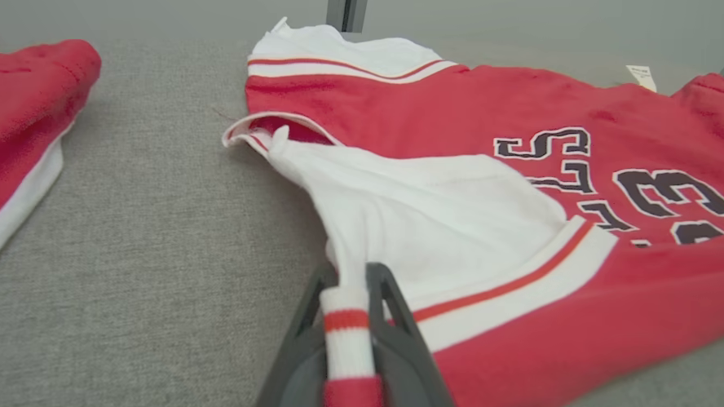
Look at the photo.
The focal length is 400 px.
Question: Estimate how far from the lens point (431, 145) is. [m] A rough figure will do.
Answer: It's 0.23m away.

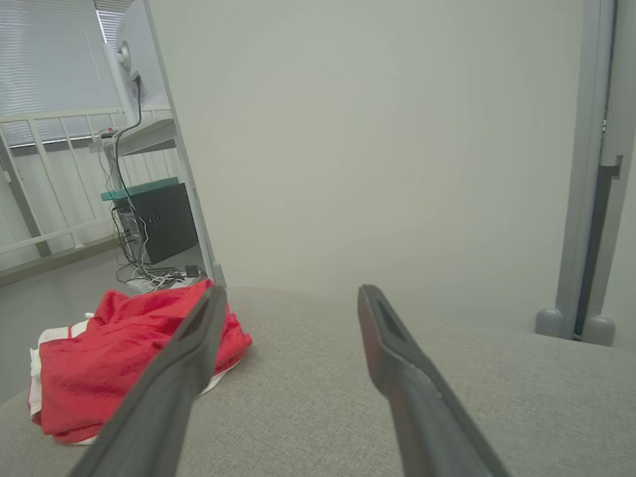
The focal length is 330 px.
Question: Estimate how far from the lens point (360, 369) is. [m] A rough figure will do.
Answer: It's 0.31m away.

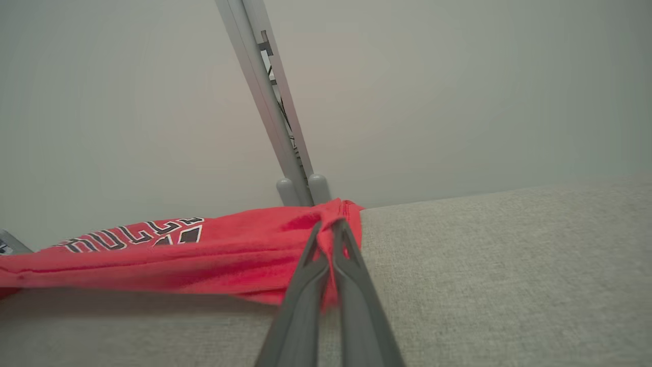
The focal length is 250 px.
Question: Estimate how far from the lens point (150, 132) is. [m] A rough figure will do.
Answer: It's 0.49m away.

